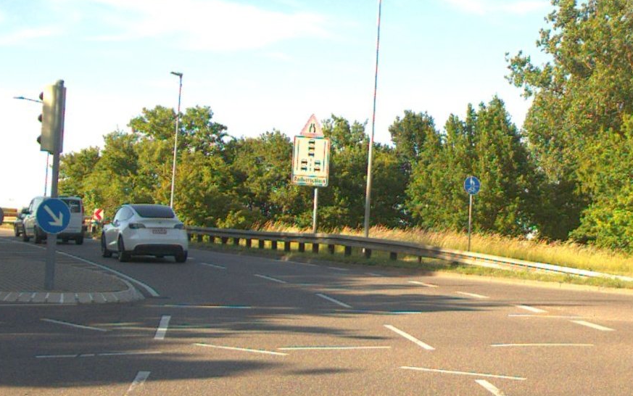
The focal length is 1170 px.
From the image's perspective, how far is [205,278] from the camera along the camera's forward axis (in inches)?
1087

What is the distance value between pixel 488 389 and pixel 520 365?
7.52 ft

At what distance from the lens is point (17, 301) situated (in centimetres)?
1977

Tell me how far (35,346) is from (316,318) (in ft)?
18.6

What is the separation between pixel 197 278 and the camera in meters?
27.6

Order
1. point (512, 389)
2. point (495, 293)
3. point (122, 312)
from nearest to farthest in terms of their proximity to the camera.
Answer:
point (512, 389) < point (122, 312) < point (495, 293)

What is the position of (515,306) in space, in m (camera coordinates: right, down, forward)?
(3.76, 1.95, 21.97)

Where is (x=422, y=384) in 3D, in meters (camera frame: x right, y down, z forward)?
(1.06, 1.77, 11.62)

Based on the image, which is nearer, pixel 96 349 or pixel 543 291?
pixel 96 349

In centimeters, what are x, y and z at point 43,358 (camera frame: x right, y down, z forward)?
(-293, 165, 1277)

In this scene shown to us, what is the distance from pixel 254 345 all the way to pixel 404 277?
1539cm

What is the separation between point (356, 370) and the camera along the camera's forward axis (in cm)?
1259

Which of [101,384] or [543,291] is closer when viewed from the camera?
[101,384]

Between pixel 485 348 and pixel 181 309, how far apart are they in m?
6.19

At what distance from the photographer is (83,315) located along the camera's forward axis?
696 inches

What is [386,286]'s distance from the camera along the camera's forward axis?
26.3m

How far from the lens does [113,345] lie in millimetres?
14249

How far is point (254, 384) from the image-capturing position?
1136 cm

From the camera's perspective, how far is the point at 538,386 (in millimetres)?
11483

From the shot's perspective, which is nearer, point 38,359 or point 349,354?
point 38,359

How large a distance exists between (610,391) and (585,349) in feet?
12.8

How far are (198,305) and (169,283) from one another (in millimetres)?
5886

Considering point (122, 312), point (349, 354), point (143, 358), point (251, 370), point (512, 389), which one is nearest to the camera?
point (512, 389)
